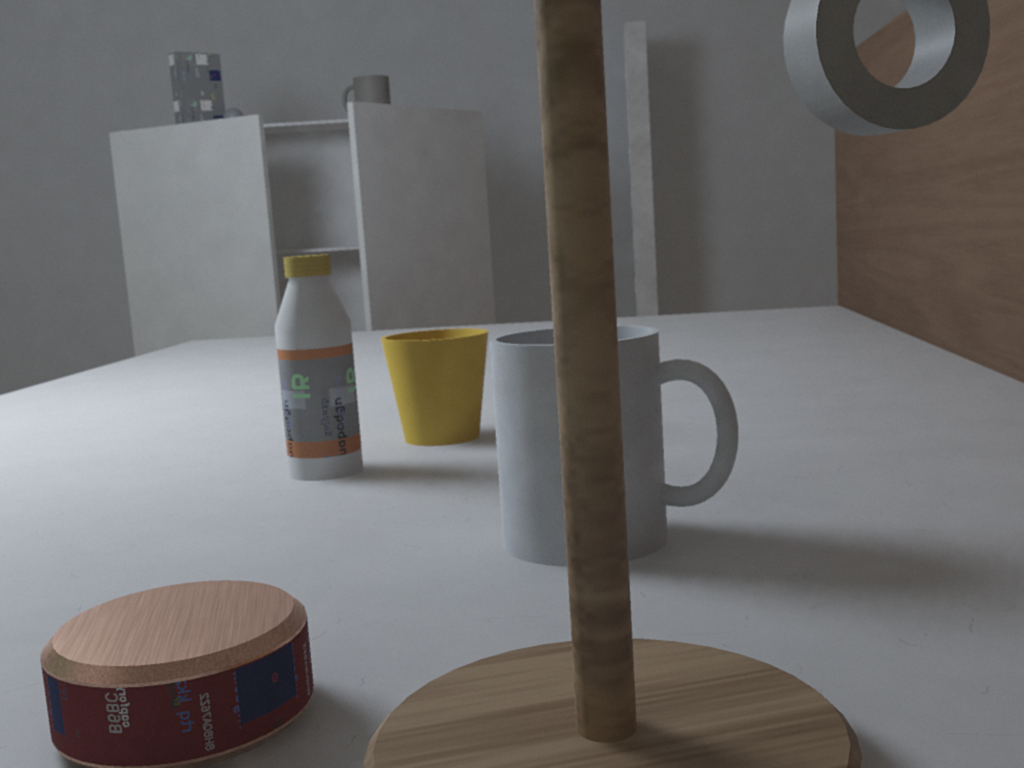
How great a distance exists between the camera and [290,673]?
34.5 centimetres

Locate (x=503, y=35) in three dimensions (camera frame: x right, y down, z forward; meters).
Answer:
(-0.024, -0.987, 3.038)

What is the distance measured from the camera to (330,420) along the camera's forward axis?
69.9 cm

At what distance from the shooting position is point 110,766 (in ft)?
1.06

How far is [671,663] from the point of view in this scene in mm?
348

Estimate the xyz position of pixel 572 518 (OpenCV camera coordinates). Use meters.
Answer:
(0.016, 0.037, 0.292)

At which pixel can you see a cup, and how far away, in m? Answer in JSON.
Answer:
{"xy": [438, 383], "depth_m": 0.775}

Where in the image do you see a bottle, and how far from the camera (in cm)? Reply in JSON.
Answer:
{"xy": [317, 375], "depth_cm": 69.2}

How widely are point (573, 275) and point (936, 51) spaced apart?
132mm

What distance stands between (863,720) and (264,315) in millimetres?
1891

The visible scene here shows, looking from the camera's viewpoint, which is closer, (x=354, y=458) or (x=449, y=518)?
(x=449, y=518)

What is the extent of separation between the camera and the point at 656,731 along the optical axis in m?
0.30

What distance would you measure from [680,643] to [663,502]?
15.3 cm

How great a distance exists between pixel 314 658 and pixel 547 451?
143 mm

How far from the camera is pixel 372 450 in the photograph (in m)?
0.79

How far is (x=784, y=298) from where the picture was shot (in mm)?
3190

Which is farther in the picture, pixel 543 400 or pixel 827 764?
pixel 543 400

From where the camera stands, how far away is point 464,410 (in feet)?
2.59

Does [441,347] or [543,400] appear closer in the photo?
[543,400]
